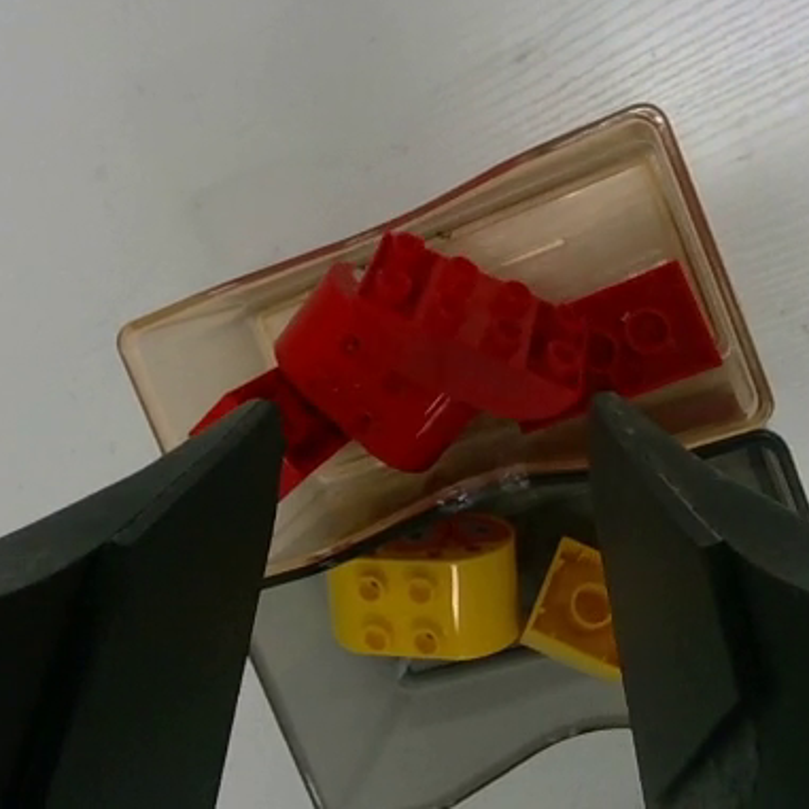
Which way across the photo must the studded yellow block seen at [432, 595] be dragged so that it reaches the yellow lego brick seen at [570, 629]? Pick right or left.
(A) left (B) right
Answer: (B) right
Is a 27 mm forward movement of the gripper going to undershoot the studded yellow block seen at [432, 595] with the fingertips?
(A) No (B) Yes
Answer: (A) No
